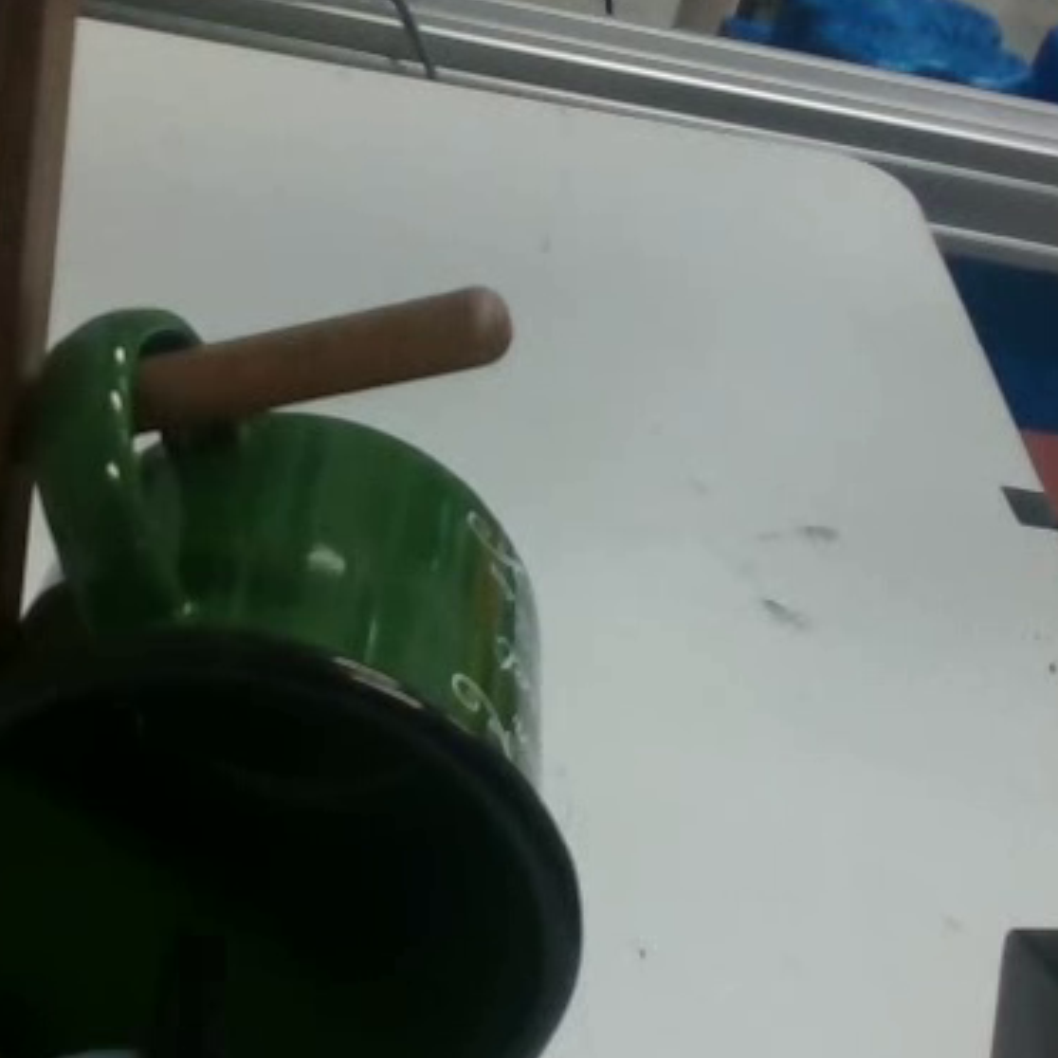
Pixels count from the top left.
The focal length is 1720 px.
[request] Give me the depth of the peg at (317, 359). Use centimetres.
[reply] About 20.5 centimetres.
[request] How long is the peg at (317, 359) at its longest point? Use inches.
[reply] About 1.9 inches.
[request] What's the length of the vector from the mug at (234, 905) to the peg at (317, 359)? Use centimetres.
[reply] About 9.5 centimetres.
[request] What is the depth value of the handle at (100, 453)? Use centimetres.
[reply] About 20.5 centimetres.
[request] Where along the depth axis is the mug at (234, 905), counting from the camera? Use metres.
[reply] About 0.264 metres.
